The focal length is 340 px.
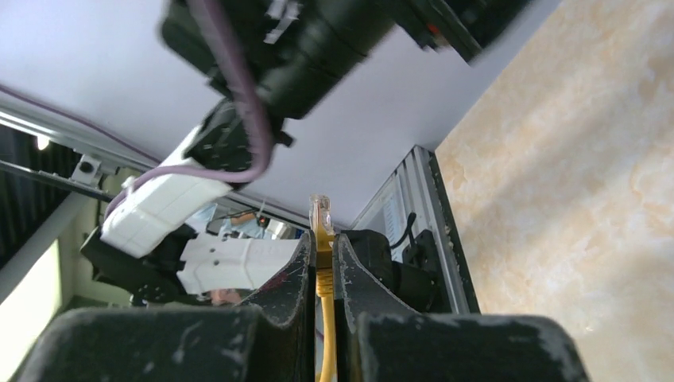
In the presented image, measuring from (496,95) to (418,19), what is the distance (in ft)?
1.176

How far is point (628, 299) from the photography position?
26.1 centimetres

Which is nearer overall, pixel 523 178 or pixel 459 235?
pixel 523 178

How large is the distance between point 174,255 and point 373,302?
15.57 inches

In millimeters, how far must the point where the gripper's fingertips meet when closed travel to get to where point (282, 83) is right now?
140

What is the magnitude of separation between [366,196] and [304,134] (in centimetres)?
20.8

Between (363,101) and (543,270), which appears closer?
(543,270)

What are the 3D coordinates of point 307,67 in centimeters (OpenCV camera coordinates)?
(-2.0, -8.6, 23.3)

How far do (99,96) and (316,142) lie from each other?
1.332ft

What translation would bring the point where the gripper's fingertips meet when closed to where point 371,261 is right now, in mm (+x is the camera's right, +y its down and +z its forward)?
(45, 61, 265)

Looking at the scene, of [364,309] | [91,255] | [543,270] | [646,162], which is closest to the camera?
[364,309]

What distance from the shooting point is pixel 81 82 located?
603mm

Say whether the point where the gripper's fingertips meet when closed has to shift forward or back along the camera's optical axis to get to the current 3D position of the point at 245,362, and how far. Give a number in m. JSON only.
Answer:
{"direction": "back", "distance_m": 0.118}

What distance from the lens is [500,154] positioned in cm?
45.1

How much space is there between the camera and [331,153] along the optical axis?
70.3 cm

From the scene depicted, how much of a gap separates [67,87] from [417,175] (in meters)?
0.653

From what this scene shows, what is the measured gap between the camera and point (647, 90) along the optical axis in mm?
303

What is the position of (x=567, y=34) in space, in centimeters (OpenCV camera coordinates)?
(28.0, -19.3, 41.3)

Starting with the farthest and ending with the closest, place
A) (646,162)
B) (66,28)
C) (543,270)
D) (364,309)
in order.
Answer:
(66,28), (543,270), (646,162), (364,309)

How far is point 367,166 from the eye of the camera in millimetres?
725

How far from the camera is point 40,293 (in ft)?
12.451

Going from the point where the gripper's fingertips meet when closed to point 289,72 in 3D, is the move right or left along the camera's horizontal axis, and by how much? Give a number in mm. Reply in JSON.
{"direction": "left", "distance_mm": 29}

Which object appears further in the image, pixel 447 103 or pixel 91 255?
pixel 447 103

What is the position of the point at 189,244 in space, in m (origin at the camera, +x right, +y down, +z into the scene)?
(-0.184, 0.064, 0.427)

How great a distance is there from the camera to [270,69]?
0.796 ft

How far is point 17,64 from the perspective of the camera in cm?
58.2

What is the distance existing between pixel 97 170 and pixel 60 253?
168.89 inches
